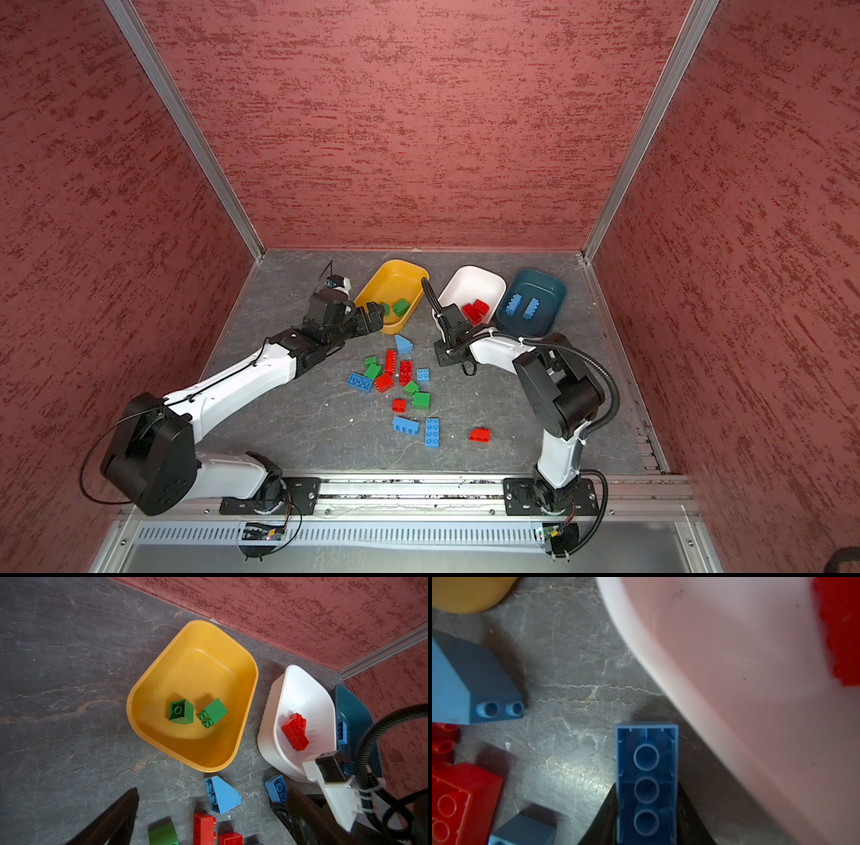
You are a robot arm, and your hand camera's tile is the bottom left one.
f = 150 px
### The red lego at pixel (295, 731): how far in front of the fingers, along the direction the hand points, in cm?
23 centimeters.

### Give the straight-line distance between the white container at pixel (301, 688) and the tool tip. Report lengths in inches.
16 inches.

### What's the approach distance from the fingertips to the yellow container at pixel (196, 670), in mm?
262 millimeters.

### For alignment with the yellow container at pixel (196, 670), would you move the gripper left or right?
Left.

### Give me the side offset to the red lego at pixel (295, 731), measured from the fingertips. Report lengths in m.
Right: 0.20 meters.

